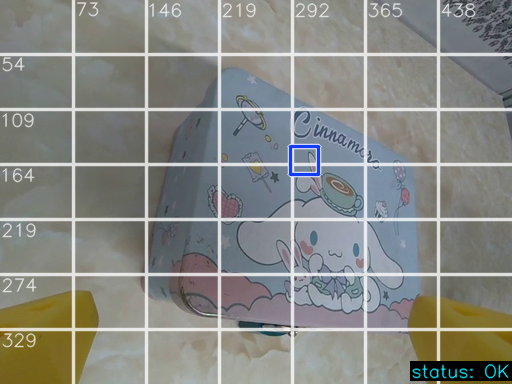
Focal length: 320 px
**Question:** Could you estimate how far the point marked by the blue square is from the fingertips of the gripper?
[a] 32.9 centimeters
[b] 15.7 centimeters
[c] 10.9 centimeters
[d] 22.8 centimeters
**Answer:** [c]

